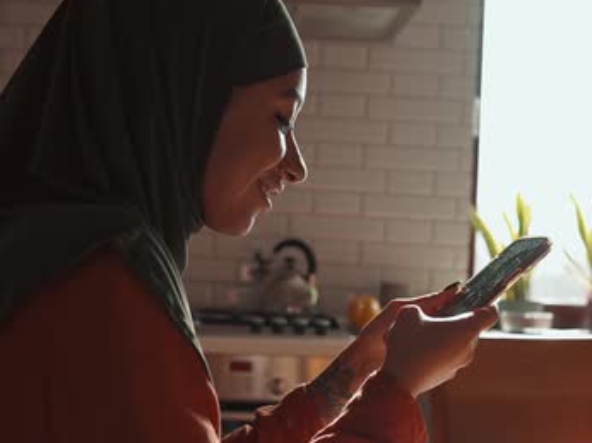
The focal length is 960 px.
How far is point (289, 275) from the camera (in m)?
3.09
